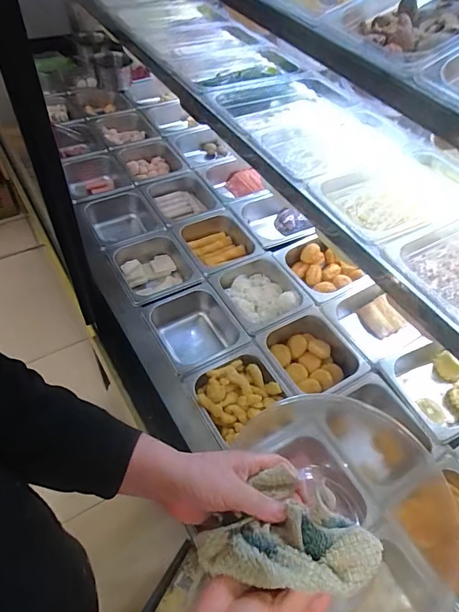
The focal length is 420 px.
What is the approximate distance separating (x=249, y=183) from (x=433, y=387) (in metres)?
0.713

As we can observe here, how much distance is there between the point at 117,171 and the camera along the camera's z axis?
115.0 cm

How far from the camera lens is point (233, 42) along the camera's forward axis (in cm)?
113.3

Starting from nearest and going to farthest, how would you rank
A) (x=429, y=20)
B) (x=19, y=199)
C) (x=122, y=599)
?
(x=429, y=20)
(x=122, y=599)
(x=19, y=199)

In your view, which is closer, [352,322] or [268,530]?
[268,530]

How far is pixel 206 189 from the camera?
1100 mm

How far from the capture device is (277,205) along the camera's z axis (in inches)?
42.20

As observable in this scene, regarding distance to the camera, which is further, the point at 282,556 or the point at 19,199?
the point at 19,199

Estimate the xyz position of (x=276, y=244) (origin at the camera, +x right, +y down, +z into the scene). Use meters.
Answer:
(0.107, -0.142, 0.956)

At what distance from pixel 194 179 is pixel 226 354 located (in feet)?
1.798

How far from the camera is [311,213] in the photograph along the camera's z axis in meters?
0.762

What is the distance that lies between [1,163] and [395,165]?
176.5 centimetres

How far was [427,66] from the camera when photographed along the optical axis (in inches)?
19.10

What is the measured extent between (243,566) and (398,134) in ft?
2.757

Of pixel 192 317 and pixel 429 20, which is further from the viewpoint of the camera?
pixel 192 317

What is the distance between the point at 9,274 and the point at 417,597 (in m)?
1.921

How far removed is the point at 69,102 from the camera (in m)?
1.333

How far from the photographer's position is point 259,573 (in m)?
0.328

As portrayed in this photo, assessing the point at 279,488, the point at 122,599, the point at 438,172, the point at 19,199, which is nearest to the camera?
the point at 279,488

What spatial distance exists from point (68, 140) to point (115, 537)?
45.71 inches

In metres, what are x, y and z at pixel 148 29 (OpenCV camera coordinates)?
(-0.205, -0.697, 1.053)

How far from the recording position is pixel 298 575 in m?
0.319

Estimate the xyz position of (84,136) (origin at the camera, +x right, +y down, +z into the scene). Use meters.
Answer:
(-0.417, -0.487, 1.199)
